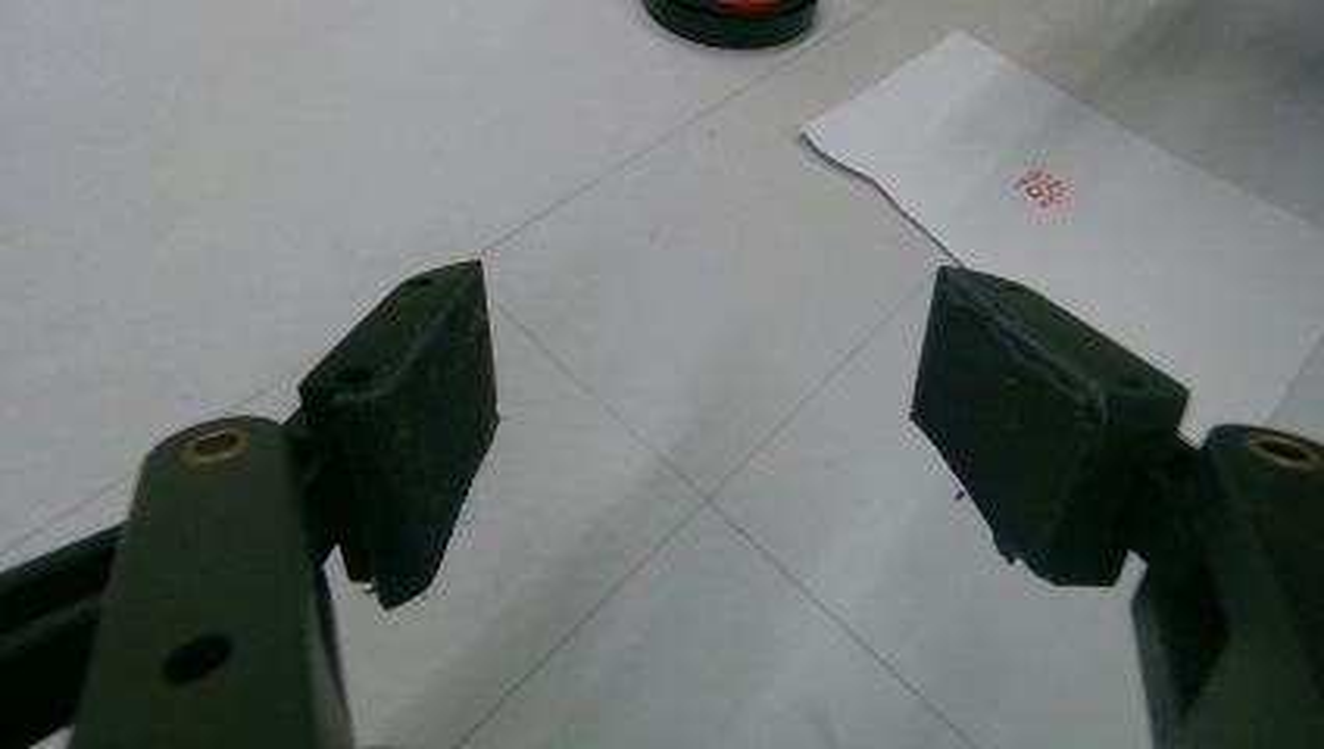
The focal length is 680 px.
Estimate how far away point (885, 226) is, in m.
0.202
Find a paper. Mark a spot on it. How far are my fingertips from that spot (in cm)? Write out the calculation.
Where the fingertips would meet: pixel (692, 345), depth ≈ 10.8 cm
Paper: pixel (1063, 207), depth ≈ 21.1 cm
Ahead = object depth − fingertip depth = 21.1 − 10.8 = 10.3 cm
Right of the fingertips ≈ 12.1 cm
Down from the fingertips ≈ -4.8 cm
Total distance = √(ahead² + right² + down²) = √(10.3² + 12.1² + (-4.8)²) = 16.6 cm
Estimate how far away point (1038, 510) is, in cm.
7.9
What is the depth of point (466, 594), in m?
0.138
